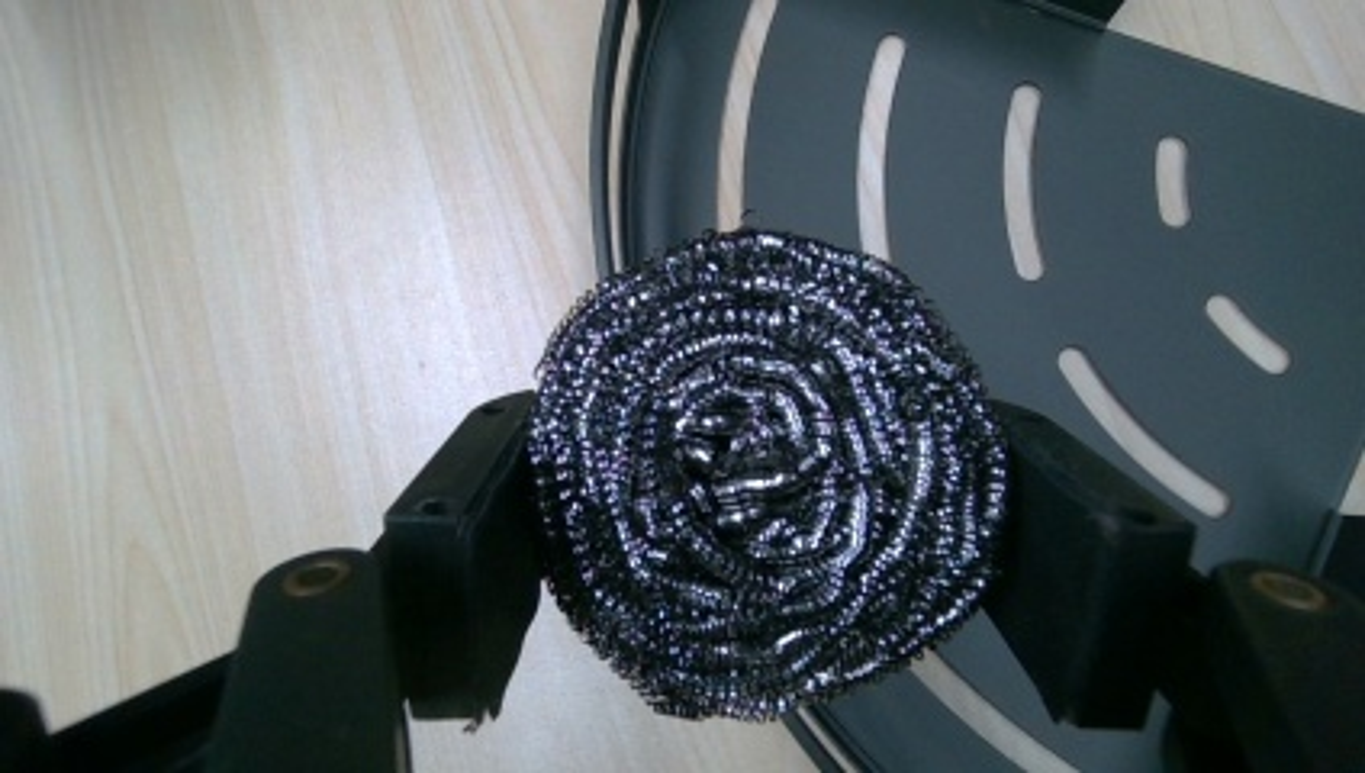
What's the distance to the round steel-wool scourer from the camera position? Report lengths in inches. A rough figure will do. 3 in
narrower than 1 in, the round steel-wool scourer? No
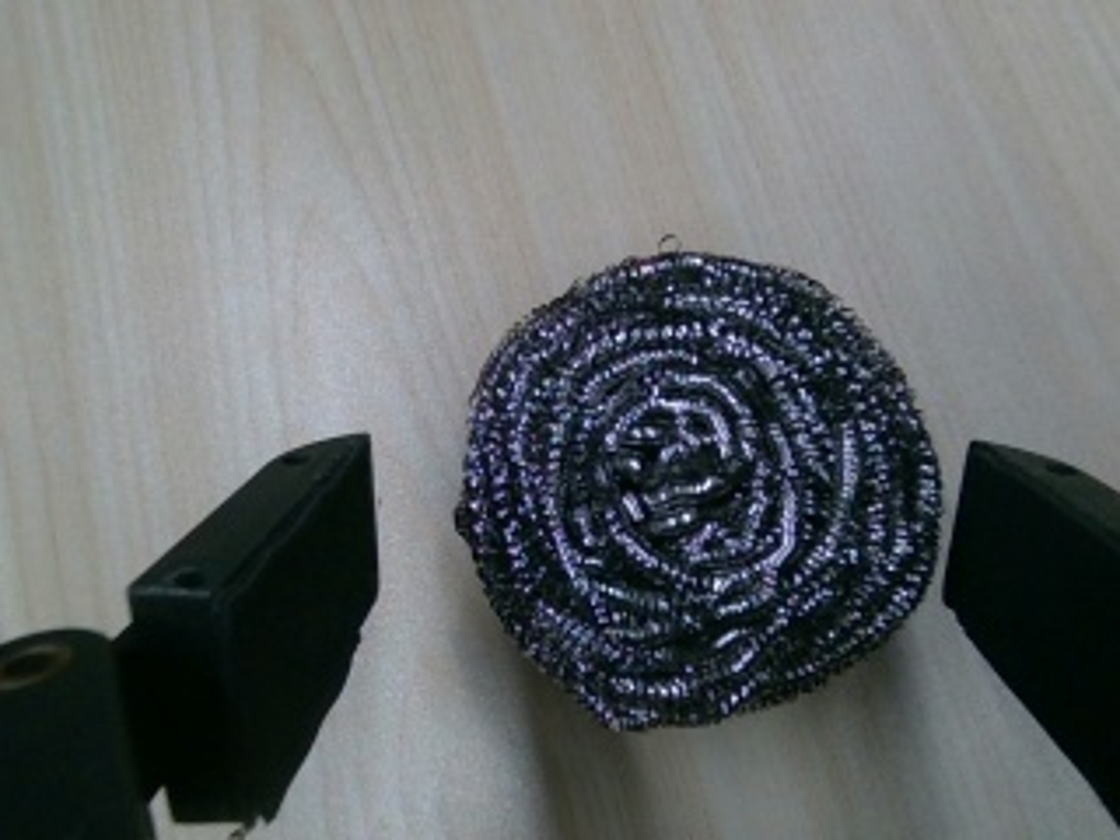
What's the distance to the round steel-wool scourer from the camera position? Report lengths in inches. A rough figure will do. 3 in
